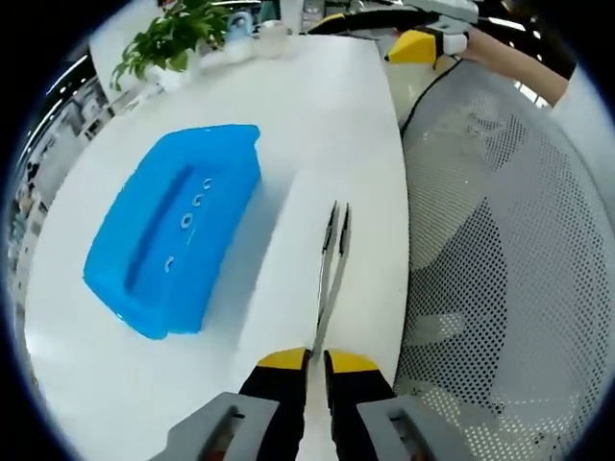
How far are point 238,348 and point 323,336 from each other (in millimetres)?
60

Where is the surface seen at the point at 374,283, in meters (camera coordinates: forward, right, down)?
(0.144, 0.042, 0.025)

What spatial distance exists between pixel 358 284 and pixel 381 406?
0.321ft

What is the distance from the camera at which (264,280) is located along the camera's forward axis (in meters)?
0.143

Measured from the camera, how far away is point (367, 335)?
129mm

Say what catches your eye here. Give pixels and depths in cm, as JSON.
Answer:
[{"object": "blue container", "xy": [229, 214], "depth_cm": 13.9}, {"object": "table", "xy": [327, 107], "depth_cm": 24.6}, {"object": "tweezers", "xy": [334, 286], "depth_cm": 14.3}]

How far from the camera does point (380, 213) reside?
0.555 ft

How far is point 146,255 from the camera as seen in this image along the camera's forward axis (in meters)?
0.142

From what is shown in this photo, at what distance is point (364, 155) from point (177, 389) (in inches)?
11.23

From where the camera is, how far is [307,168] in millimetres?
188

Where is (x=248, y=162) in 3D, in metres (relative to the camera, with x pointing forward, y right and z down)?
(0.145, -0.056, -0.070)

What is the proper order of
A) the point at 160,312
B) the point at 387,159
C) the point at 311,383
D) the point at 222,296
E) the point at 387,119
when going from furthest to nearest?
the point at 387,119
the point at 387,159
the point at 222,296
the point at 311,383
the point at 160,312

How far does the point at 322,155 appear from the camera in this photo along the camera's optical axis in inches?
7.78

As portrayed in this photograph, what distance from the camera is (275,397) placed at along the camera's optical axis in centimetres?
6.1

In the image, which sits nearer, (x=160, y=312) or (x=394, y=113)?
(x=160, y=312)

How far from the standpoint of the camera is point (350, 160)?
195mm

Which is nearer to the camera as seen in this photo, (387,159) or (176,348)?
(176,348)

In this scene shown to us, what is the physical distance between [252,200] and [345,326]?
0.131m
